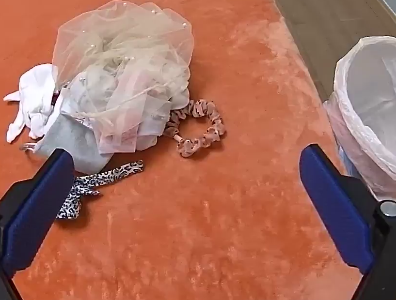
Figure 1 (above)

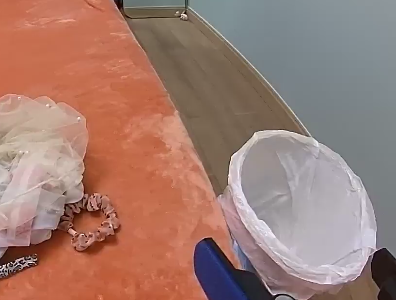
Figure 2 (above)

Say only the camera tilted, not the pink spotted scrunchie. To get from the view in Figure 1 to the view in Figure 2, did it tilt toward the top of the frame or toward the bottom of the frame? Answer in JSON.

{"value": "toward the top of the frame"}

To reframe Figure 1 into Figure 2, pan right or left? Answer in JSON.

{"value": "right"}

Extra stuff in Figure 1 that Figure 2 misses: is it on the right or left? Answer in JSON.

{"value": "left"}

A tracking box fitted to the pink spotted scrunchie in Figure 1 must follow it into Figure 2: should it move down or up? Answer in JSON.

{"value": "down"}

